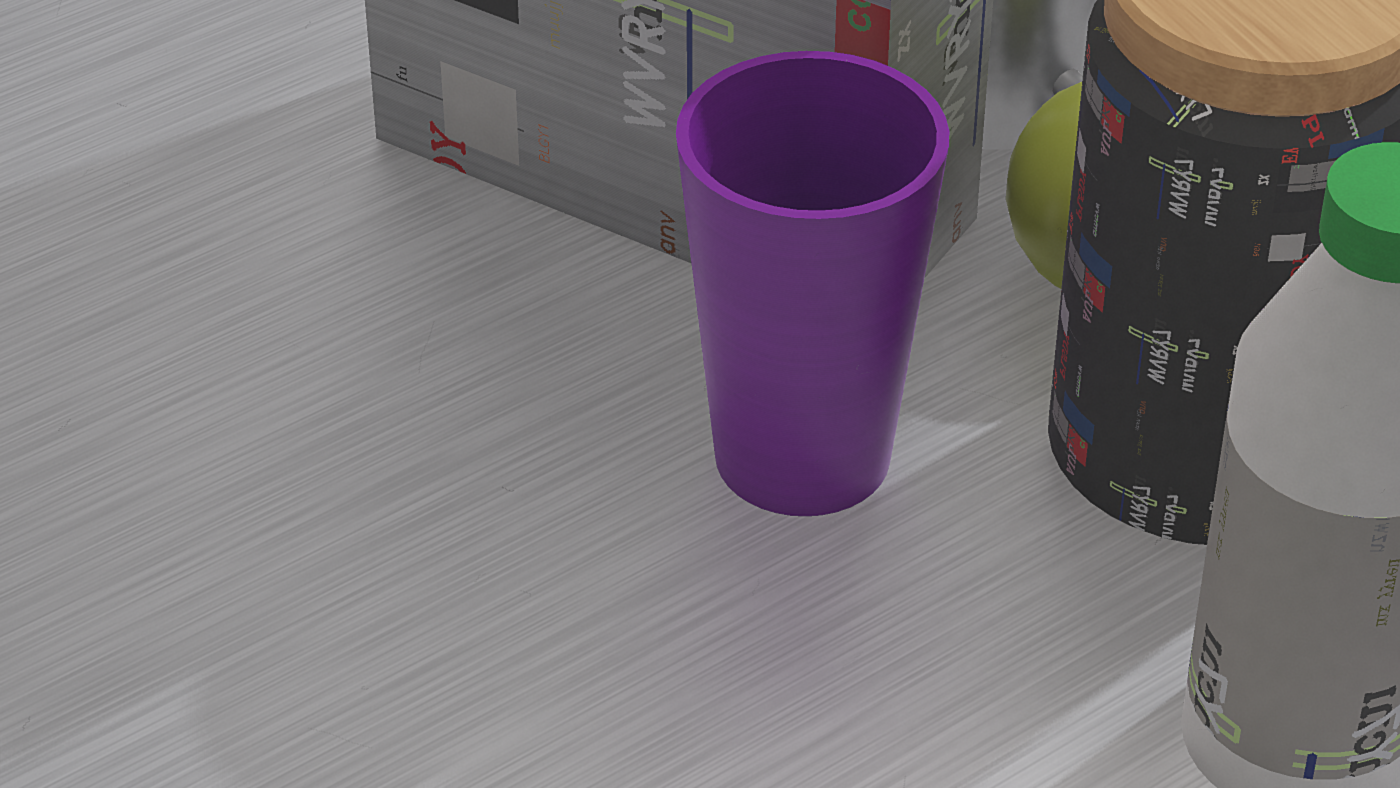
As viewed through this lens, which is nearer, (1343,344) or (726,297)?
(1343,344)

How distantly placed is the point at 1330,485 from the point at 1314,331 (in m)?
0.034

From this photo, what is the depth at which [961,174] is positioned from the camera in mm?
892

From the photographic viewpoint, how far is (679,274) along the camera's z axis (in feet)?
2.949

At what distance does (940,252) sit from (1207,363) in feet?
0.466

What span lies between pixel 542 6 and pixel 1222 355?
217mm

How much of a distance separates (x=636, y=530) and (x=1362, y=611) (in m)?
0.200

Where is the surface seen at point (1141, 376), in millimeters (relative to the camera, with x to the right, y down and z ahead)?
(107, -4, 785)

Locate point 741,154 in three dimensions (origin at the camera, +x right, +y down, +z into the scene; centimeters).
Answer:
(1.0, -6.0, 80.6)

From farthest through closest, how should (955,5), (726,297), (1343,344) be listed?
(955,5) > (726,297) > (1343,344)

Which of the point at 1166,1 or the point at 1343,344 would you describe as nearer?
the point at 1343,344

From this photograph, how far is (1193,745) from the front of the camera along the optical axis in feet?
2.510

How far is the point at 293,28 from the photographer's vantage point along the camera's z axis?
3.229ft

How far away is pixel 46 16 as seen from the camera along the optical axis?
0.989m

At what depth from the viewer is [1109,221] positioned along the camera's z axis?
0.766 metres

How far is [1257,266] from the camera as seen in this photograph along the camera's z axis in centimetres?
75.1

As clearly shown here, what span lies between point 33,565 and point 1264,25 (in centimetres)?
33.2

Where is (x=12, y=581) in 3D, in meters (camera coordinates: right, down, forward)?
(-0.172, 0.047, 0.811)

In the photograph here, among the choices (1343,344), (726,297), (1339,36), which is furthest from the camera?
(726,297)

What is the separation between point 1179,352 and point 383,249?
245 mm

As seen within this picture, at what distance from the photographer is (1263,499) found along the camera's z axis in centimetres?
69.8

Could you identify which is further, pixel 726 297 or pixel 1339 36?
pixel 726 297

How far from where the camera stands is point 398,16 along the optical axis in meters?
0.906
